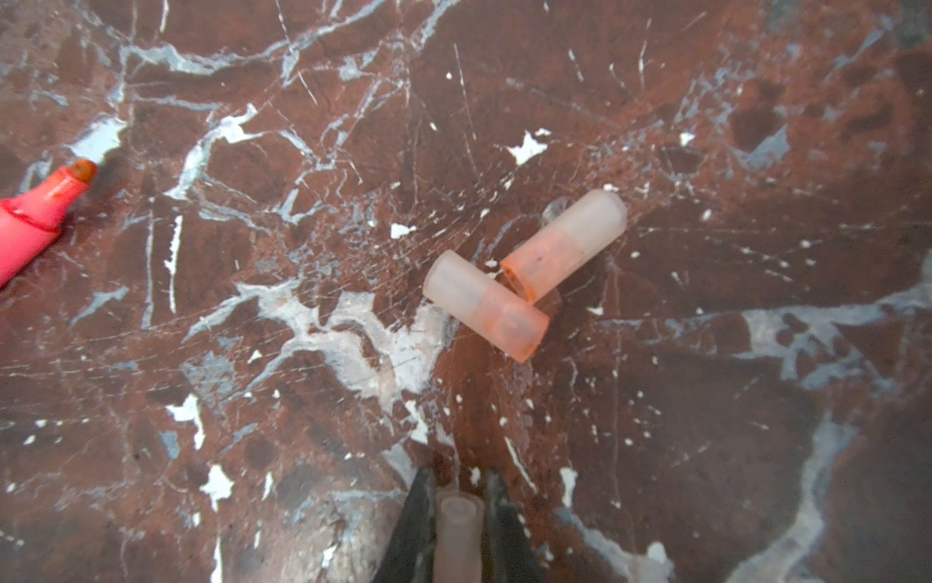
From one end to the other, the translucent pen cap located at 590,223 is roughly 0.039 m.
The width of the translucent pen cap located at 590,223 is 0.015 m.
